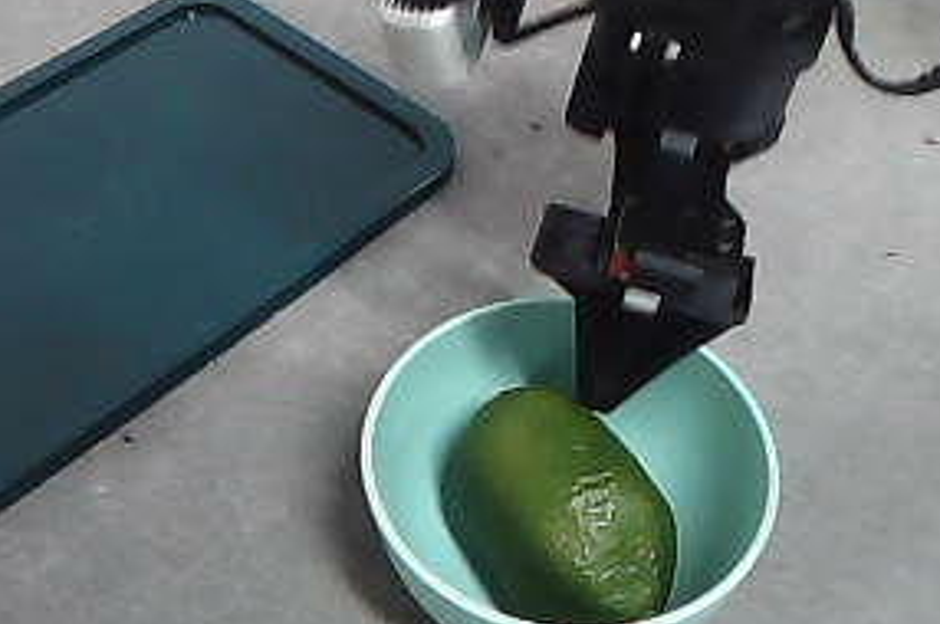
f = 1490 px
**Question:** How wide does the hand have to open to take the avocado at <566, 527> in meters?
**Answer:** 0.060 meters

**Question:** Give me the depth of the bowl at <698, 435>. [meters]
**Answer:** 0.471 meters from the camera.

